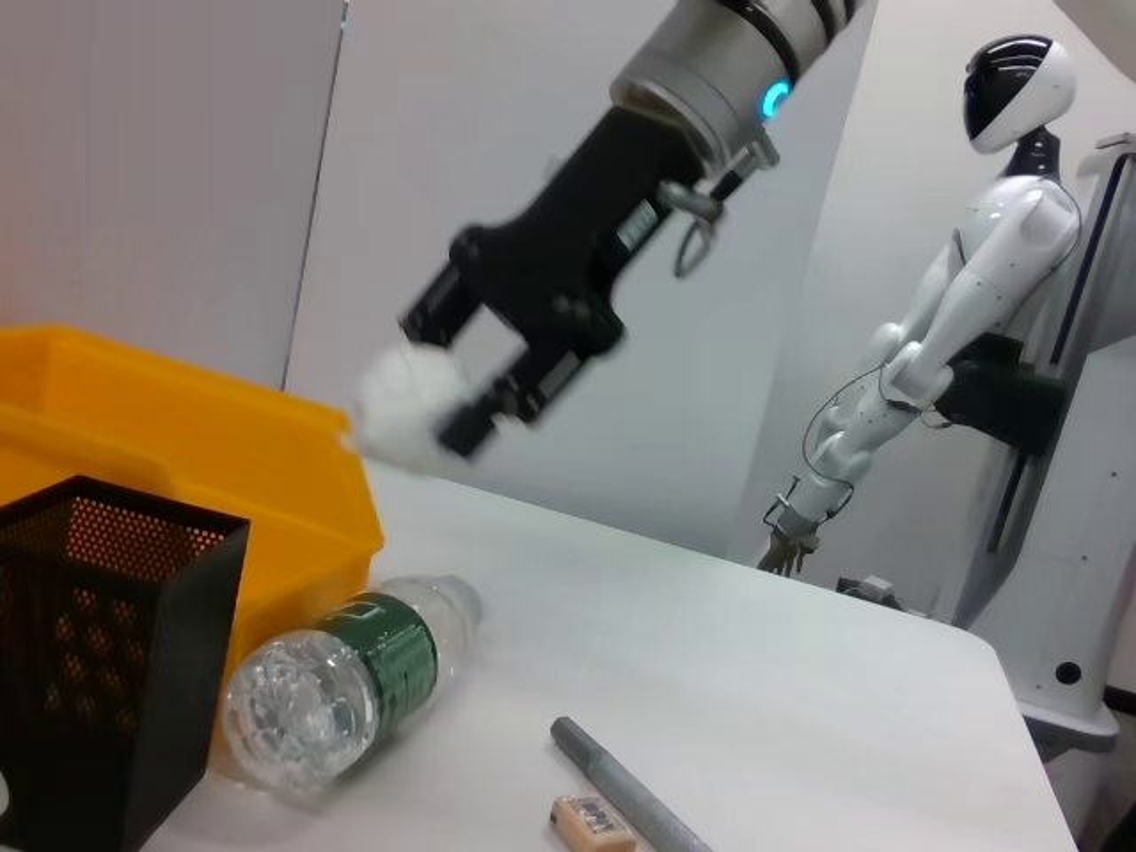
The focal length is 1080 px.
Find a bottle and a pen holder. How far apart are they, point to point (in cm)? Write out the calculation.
Bottle: at (322, 693), depth ≈ 42.5 cm
Pen holder: at (119, 577), depth ≈ 34.6 cm
Offset across the image ≈ 7.3 cm
Depth offset = 42.5 - 34.6 = 7.9 cm
Straight-line distance = sqrt(offset across the image^2 + depth offset^2) = sqrt(7.3^2 + 7.9^2) = 10.8 cm
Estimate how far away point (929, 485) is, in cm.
250.3
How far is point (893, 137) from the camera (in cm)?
240.3
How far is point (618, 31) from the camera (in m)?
0.841
